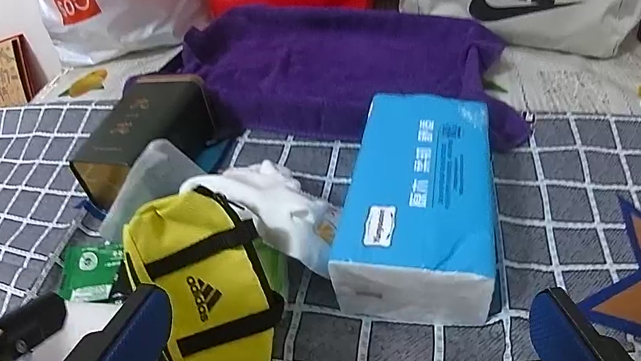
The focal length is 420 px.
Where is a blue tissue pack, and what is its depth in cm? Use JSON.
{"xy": [412, 252], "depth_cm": 21.0}
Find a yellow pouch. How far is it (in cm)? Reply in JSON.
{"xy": [188, 243], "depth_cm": 21.3}
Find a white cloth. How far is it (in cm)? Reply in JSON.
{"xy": [294, 222], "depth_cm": 23.6}
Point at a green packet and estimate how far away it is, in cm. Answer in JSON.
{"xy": [92, 268], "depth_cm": 26.7}
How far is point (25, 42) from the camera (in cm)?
71.5
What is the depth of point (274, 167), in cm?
28.9
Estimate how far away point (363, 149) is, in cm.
27.5
